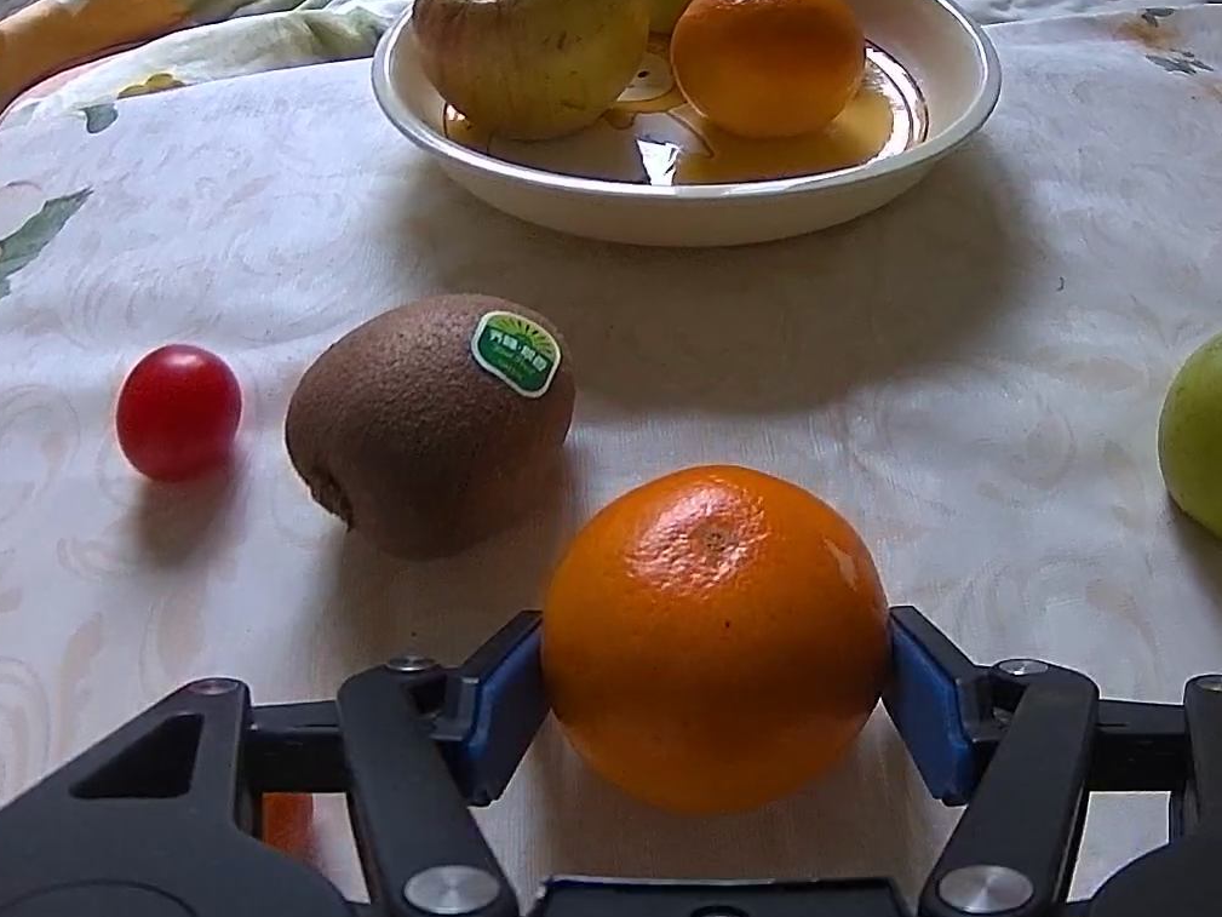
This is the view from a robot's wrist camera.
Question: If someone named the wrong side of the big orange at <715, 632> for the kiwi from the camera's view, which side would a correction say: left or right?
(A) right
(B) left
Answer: B

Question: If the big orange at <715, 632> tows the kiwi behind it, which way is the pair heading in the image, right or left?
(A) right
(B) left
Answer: A

